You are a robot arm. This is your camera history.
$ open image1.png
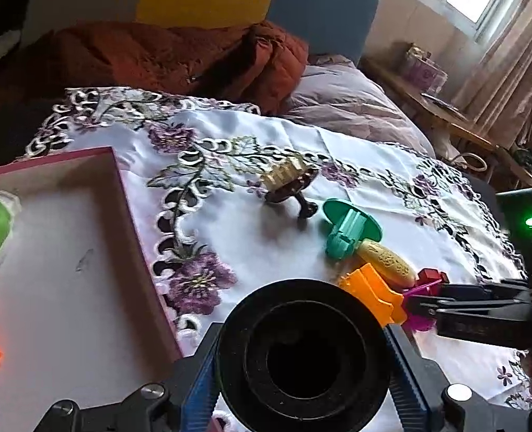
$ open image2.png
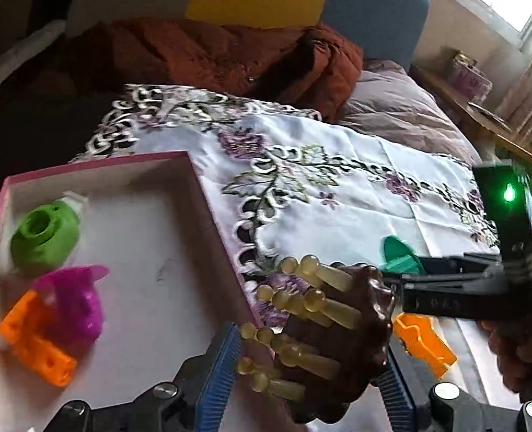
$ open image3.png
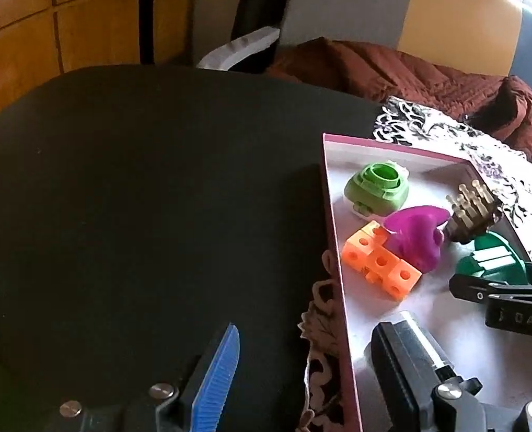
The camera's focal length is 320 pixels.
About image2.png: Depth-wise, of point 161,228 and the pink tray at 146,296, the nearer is the pink tray at 146,296.
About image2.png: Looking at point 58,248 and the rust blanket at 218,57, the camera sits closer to point 58,248.
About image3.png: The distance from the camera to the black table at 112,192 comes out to 29.0 cm.
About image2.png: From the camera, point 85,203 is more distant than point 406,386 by 16.9 cm.
